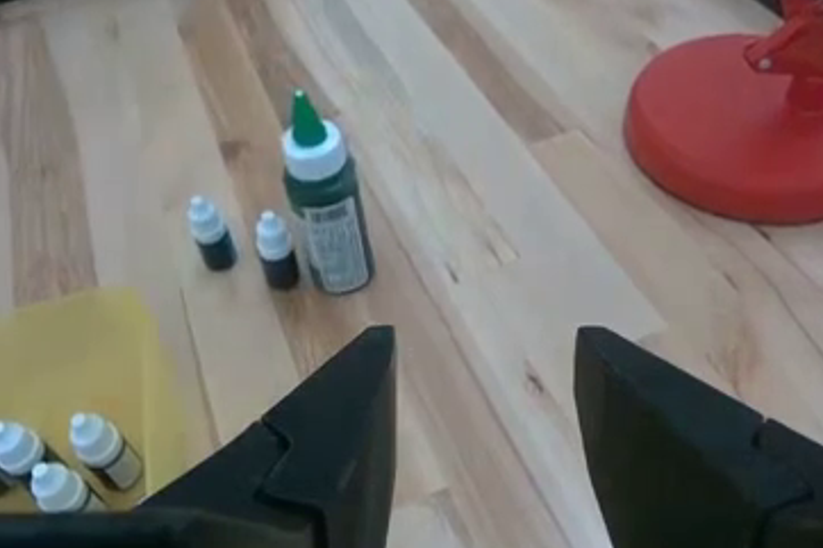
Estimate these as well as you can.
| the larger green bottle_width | 3.3 centimetres |
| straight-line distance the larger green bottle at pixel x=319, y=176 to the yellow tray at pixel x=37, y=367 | 15.3 centimetres |
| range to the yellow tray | 33.1 centimetres |
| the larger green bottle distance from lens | 33.2 centimetres |
